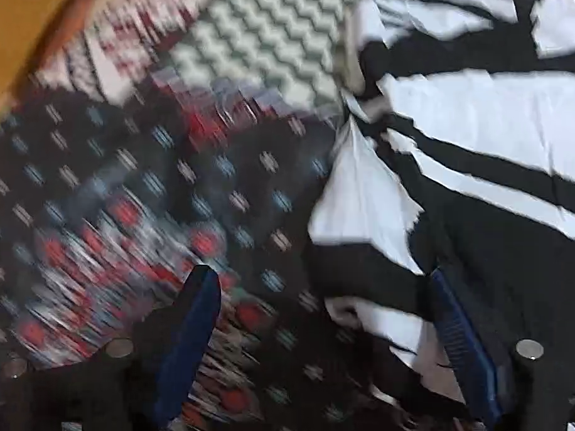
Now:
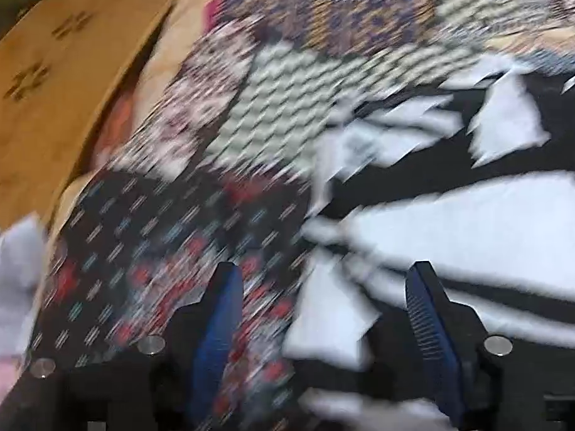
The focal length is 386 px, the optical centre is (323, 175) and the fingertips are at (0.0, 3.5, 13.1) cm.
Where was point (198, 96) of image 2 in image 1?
out of view
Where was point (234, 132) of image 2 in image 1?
[208, 41]
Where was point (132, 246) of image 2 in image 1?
[45, 206]
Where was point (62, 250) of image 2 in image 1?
out of view
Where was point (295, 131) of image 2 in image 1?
[290, 46]
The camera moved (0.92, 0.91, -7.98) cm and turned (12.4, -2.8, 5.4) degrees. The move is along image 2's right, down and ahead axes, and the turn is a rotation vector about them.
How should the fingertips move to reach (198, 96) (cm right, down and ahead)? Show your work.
Match in image 1: out of view, so can't triangulate
Depth ≈ 34.6 cm
Right of the camera ≈ -11.8 cm
Down from the camera ≈ -7.5 cm
Offset = (right, down, depth) − fingertips = (-11.8, -7.5, 34.6) − (0.0, 3.5, 13.1) = (-11.8, -11.0, 21.5) cm
Between the fingers? no
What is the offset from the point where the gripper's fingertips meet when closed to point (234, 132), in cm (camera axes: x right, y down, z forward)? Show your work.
Match in image 1: (208, 41)
Lens distortion: too large to triangulate
Depth ≈ 32.0 cm
Right of the camera ≈ -7.5 cm
Down from the camera ≈ -3.7 cm
Offset = (right, down, depth) − fingertips = (-7.5, -3.7, 32.0) − (0.0, 3.5, 13.1) = (-7.5, -7.2, 18.9) cm
Between the fingers? no
